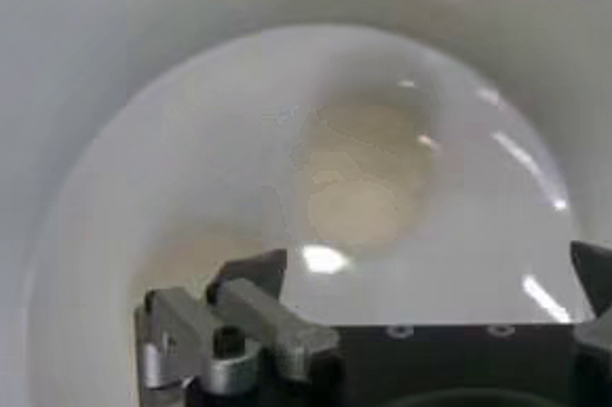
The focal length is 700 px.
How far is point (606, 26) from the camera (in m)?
0.460
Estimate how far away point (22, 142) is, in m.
0.358
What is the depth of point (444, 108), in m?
0.410
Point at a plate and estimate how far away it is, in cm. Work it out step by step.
Location: (182, 195)
Endpoints: (26, 320), (533, 132)
Span in pixels = √((533 − 26)² + (320 − 132)²) = 541 px
Actual span ≈ 28.8 cm
Depth = focal length × actual span / span in pixels = 700 × 28.8 / 541 = 37.3 cm
